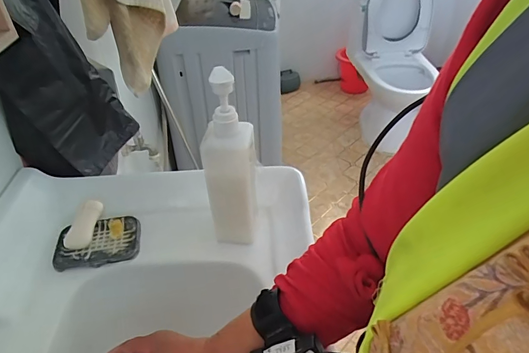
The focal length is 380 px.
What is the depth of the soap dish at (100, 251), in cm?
57.1
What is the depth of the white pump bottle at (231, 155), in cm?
49.1
